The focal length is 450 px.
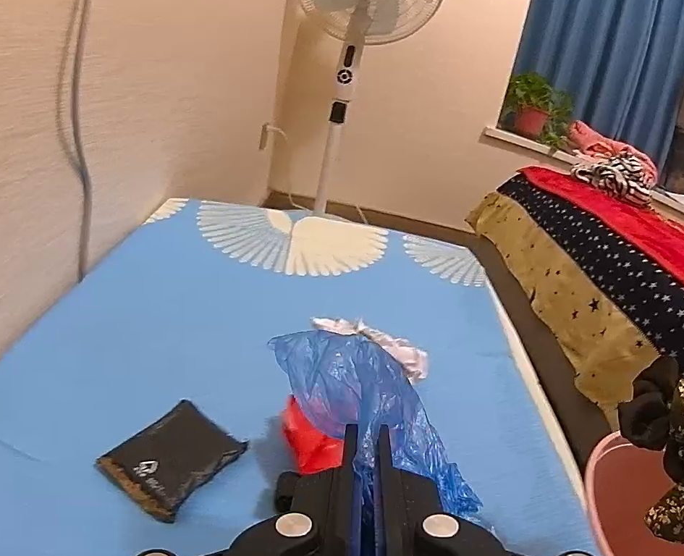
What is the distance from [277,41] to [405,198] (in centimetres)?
77.6

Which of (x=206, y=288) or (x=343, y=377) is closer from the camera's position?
(x=343, y=377)

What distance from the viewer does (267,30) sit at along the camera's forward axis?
1.009 m

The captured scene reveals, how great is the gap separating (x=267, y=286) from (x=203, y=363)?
151mm

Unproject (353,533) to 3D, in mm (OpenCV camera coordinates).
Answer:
(2, 49, 76)

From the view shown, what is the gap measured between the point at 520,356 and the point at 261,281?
288 millimetres

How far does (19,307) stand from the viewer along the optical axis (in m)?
0.310

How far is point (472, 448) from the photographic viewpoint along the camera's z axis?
0.999 ft

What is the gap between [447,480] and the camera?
4.91 inches

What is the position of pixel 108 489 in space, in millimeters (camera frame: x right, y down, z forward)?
(-140, 120, 215)

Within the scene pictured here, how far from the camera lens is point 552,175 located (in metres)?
1.042

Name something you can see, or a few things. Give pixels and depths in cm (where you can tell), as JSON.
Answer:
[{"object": "blue mattress", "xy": [43, 361], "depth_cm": 29.0}, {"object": "crumpled blue plastic bag", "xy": [368, 390], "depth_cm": 13.5}, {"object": "pink bin", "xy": [680, 549]}, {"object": "black pouch", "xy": [173, 459], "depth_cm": 24.4}]

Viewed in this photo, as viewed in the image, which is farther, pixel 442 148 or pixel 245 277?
pixel 442 148

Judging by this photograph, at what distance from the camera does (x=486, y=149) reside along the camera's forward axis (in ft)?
5.236

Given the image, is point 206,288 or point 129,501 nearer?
point 129,501

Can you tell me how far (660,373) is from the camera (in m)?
0.179

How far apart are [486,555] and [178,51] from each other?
2.114 feet

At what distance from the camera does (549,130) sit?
5.755ft
